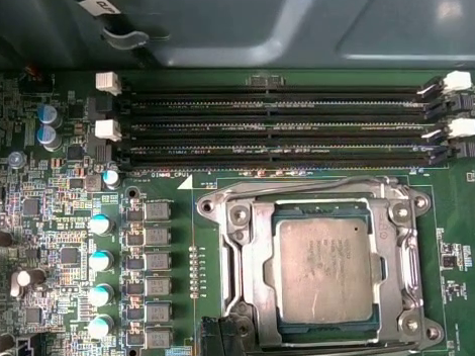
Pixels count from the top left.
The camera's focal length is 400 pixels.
Ignore everything else; how wide is the cpu?
Answer: The cpu: about 4 cm.
Depth estimate for the green motherboard, please.
Answer: About 17 cm.
How far is the cpu from me, looking through this camera?
Answer: Its depth is about 17 cm.
